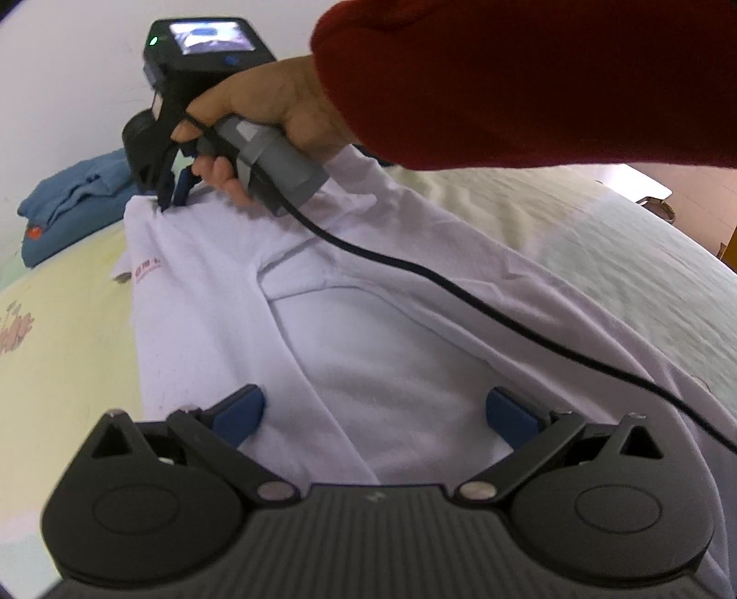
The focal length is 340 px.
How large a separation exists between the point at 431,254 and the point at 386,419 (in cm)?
12.2

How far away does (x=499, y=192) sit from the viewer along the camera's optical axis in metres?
0.324

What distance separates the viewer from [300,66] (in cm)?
15.3

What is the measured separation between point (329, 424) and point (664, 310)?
253 mm

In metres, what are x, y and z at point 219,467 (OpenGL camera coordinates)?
(-0.033, -0.037, -0.065)

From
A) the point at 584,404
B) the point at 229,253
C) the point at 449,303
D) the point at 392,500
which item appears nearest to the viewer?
the point at 392,500

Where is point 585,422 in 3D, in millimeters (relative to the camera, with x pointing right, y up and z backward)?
(61, -35, -79)

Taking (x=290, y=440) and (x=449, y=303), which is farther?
(x=449, y=303)

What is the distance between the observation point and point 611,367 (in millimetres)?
143

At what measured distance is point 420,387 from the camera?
15.4 cm

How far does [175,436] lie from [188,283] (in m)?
0.148

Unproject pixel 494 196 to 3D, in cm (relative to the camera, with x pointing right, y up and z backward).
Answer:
(12.4, 10.3, -31.7)

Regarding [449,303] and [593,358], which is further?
[449,303]

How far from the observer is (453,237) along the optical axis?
9.30 inches

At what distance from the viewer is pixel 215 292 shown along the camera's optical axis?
19.5cm

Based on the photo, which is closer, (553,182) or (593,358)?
(593,358)

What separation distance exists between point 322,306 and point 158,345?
0.326 ft

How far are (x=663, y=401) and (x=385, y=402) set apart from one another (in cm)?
14.5

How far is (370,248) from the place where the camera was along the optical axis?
0.776 feet

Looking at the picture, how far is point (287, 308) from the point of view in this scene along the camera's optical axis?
0.652 ft

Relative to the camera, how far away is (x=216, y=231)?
0.805ft

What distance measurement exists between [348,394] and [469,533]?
0.109 metres

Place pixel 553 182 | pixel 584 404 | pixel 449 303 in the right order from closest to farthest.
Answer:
pixel 584 404 < pixel 449 303 < pixel 553 182
